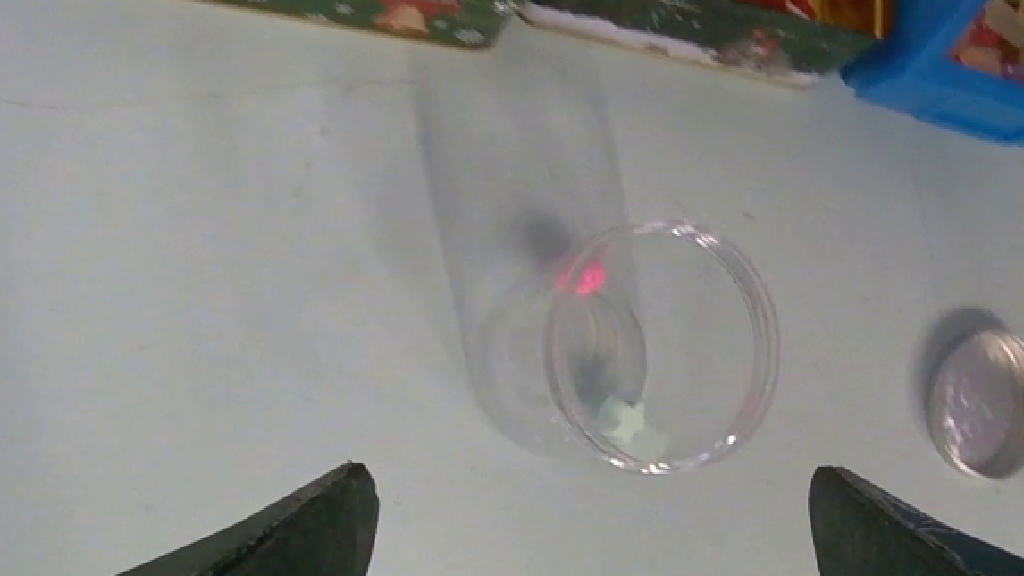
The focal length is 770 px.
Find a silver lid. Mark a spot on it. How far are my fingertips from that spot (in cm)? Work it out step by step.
Where the fingertips would meet: at (584, 481), depth ≈ 14.9 cm
Silver lid: at (989, 383), depth ≈ 44.6 cm
Forward = object depth - fingertip depth = 44.6 - 14.9 = 29.7 cm
Right of the fingertips ≈ 23.1 cm
Down from the fingertips ≈ -2.1 cm
Total distance = sqrt(forward^2 + right^2 + down^2) = sqrt(29.7^2 + 23.1^2 + (-2.1)^2) = 37.7 cm
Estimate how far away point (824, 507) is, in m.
0.139
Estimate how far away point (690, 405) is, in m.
0.364
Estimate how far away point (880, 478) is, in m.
0.413
